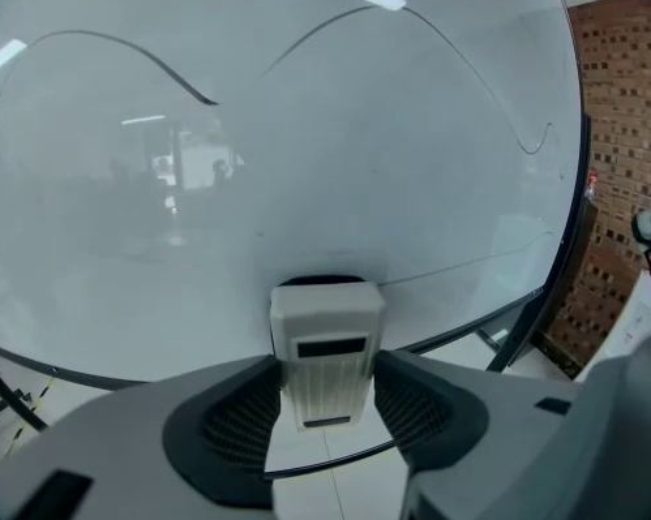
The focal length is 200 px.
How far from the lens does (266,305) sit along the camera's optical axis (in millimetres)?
123

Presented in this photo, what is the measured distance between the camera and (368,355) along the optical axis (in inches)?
3.39

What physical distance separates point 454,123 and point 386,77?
6.0cm

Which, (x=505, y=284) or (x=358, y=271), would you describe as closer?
(x=358, y=271)

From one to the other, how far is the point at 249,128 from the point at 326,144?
0.04m

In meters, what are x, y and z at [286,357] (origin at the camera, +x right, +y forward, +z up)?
(-0.017, 0.081, -0.043)

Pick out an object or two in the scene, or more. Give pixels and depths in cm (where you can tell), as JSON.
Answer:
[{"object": "whiteboard", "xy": [236, 158], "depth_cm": 8.5}, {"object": "eraser", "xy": [325, 353], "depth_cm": 8.3}, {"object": "brick wall", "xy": [641, 119]}]

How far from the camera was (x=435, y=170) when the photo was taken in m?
0.12

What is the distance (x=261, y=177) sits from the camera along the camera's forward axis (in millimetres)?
93

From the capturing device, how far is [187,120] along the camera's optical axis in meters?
0.07

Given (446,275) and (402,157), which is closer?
(402,157)

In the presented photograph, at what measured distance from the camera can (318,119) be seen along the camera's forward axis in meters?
0.09

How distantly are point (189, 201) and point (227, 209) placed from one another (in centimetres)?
2.0

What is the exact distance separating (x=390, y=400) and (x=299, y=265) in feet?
0.29

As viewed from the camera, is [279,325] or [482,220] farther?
[482,220]

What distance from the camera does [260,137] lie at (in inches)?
3.31

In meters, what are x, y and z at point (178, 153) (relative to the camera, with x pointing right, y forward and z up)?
(-0.073, 0.076, 0.052)

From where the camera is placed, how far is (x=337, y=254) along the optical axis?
122 mm
